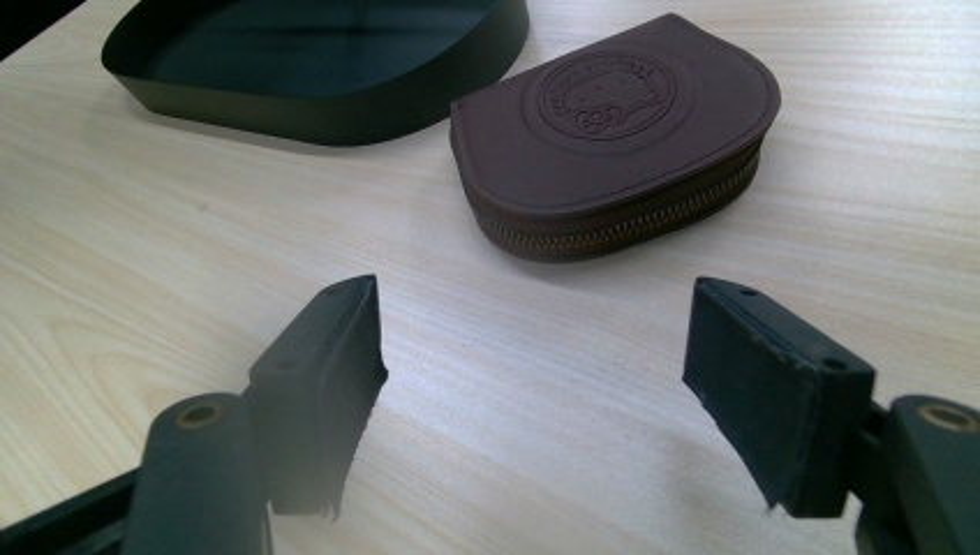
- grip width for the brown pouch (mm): 108
